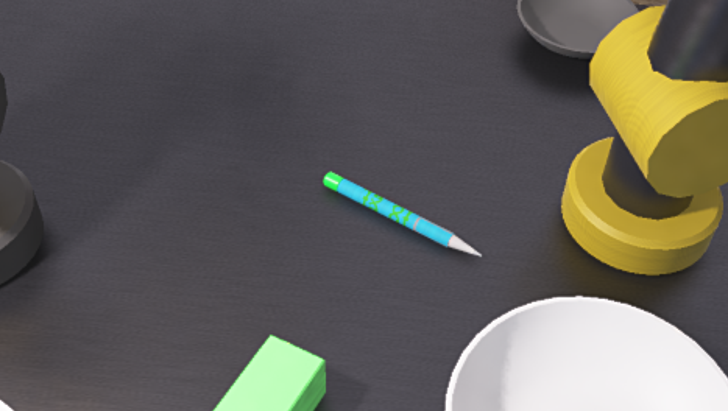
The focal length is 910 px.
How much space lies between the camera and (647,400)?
536mm

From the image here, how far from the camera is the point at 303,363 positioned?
520mm

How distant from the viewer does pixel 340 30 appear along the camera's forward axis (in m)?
0.788

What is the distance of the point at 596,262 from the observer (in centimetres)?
62.0

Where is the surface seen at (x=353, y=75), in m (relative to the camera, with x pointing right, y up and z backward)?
(-0.008, 0.106, -0.748)

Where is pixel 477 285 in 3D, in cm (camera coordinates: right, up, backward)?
(7.6, -5.4, -60.5)

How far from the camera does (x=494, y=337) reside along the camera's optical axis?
1.751 ft

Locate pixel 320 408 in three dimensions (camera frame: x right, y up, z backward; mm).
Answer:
(-25, -119, -542)

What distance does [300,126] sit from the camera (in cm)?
70.5

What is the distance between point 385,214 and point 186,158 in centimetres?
15.4

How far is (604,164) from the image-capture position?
635 millimetres

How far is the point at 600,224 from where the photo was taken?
1.965 ft

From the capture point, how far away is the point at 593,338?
55.1 cm
